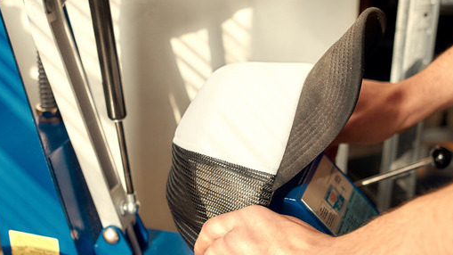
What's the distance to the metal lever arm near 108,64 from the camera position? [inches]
25.4 inches.
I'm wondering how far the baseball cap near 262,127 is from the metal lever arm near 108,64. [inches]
6.5 inches.
